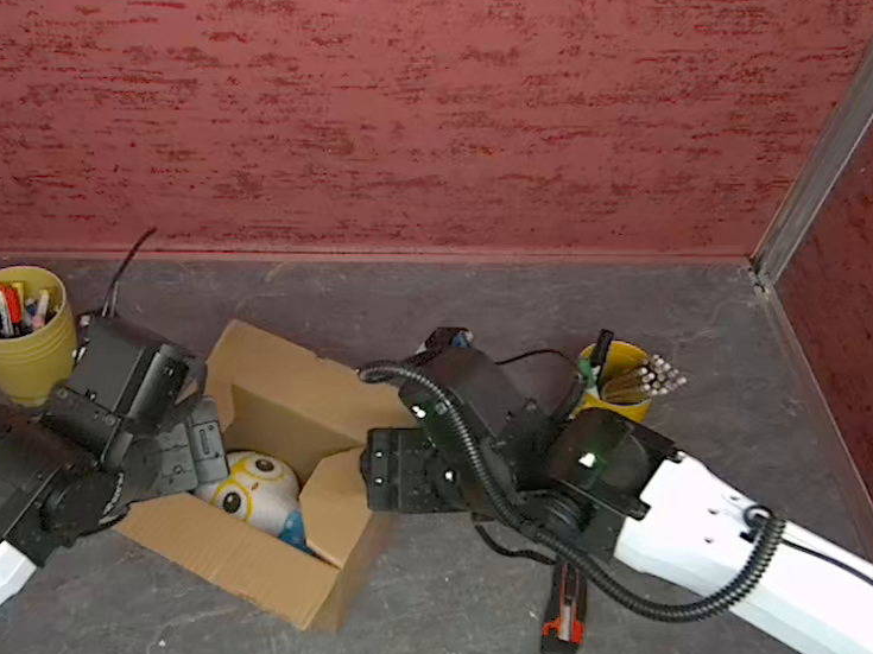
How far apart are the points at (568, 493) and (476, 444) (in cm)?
6.8
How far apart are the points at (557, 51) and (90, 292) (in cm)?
68.5
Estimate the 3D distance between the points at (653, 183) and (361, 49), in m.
0.452
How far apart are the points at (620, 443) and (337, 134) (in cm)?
67.3
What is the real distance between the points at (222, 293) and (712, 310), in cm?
67.5
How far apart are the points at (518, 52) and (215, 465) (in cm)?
63.6
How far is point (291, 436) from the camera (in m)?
0.873
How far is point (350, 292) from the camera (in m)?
1.204
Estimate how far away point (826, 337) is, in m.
1.155
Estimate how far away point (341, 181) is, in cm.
115.5
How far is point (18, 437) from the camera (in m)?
0.475
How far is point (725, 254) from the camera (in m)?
1.267
